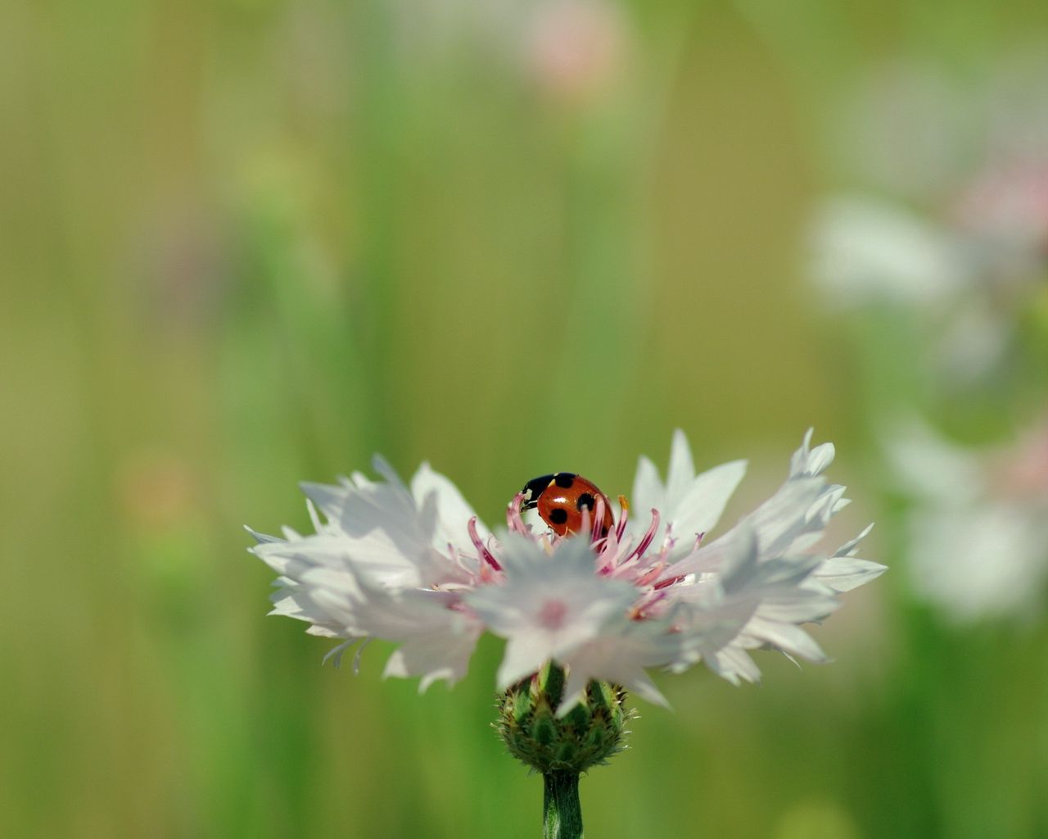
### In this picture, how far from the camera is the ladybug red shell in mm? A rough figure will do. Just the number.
144

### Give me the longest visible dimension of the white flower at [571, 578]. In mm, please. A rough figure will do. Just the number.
42

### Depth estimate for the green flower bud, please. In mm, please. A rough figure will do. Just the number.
133

